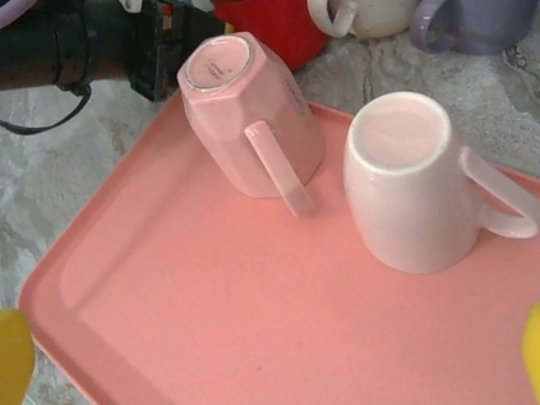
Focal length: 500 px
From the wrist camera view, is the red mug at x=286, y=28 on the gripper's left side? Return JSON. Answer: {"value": false}
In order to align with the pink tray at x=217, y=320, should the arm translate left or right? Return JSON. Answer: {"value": "left"}
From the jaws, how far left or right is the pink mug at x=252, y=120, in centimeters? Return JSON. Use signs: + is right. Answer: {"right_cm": -1.3}
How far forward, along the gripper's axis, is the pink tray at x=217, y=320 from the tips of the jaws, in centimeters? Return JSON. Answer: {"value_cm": 18.9}
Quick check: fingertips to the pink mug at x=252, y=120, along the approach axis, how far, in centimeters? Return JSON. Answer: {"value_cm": 22.5}
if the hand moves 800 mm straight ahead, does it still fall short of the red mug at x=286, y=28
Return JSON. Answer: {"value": false}
